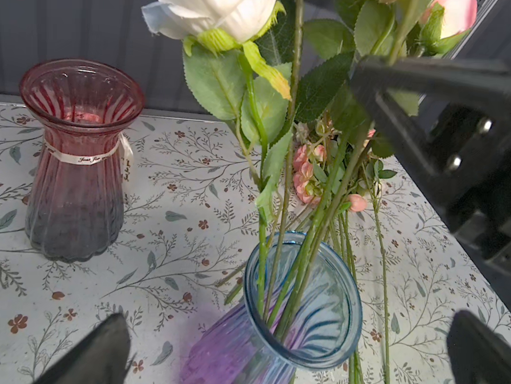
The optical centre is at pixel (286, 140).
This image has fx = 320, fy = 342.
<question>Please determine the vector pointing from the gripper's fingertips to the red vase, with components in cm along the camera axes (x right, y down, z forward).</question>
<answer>(-21.4, -9.5, 24.6)</answer>
